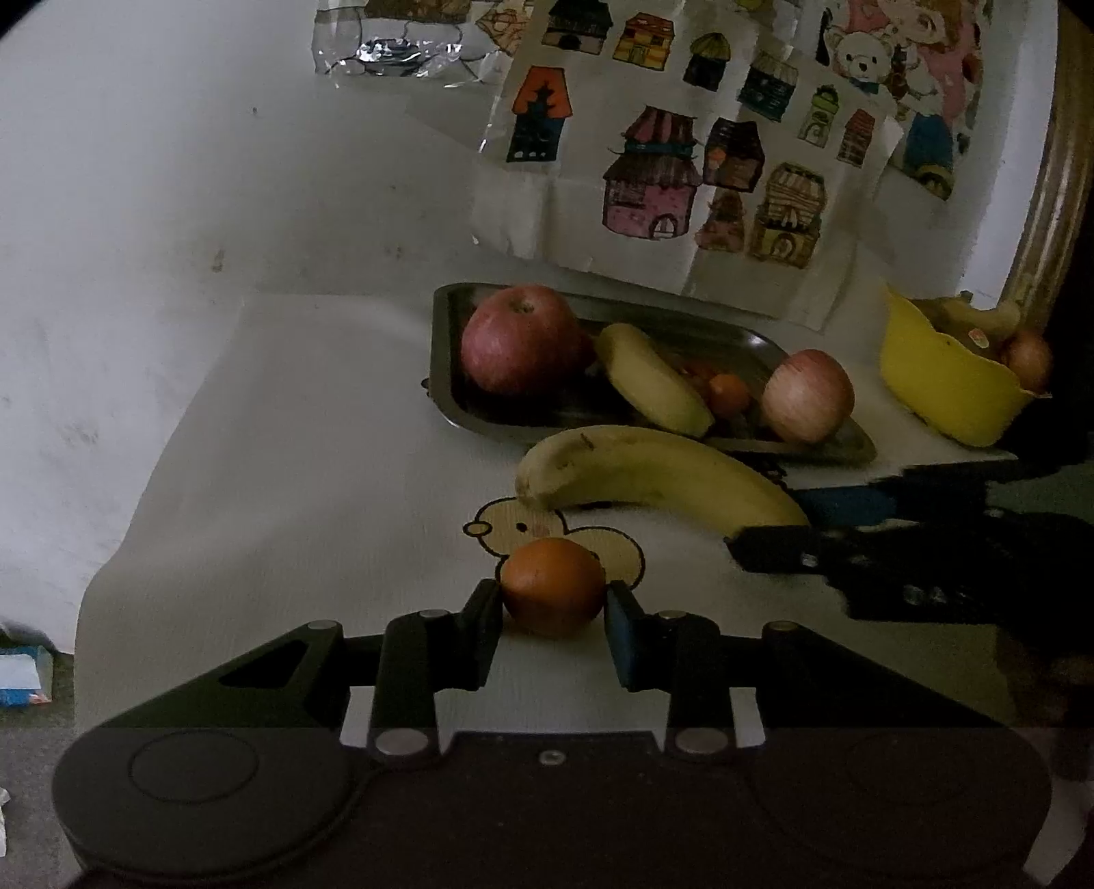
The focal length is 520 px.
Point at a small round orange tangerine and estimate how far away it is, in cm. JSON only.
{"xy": [554, 583], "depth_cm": 15.0}
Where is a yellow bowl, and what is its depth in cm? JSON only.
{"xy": [949, 388], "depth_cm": 37.1}
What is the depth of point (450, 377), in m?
0.267
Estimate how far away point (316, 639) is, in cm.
9.1
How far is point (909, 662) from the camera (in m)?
0.186
